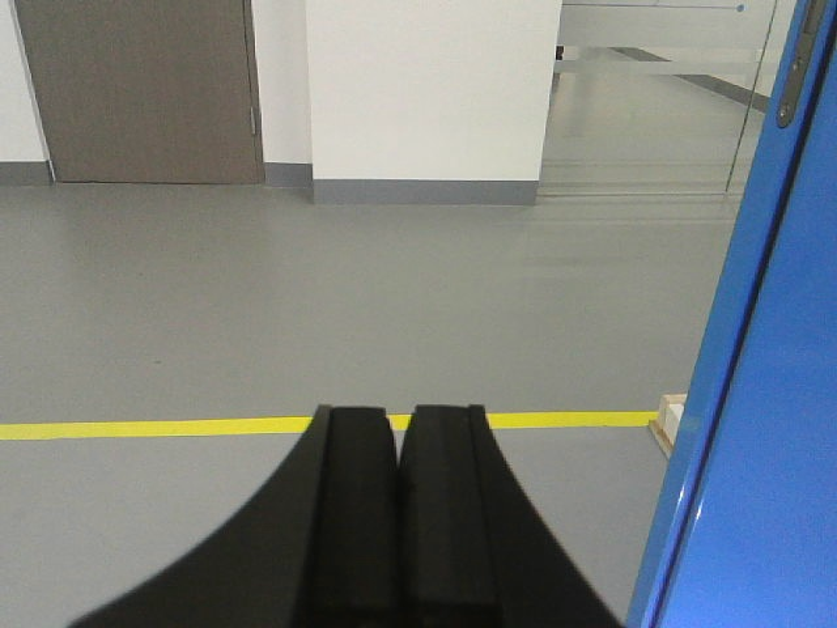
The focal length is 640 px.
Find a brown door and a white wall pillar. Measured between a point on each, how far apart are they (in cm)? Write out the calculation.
Brown door: at (137, 89), depth ≈ 279.4 cm
White wall pillar: at (425, 92), depth ≈ 259.1 cm
Offset in the image plane ≈ 122.9 cm
Depth offset = 279.4 - 259.1 = 20.3 cm
Distance = √(offset in the image plane² + depth offset²) = √(122.9² + 20.3²) = 124.6 cm
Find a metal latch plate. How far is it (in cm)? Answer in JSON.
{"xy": [787, 96], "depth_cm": 46.8}
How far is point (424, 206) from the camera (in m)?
2.781
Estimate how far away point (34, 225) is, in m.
2.555
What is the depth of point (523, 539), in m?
0.083
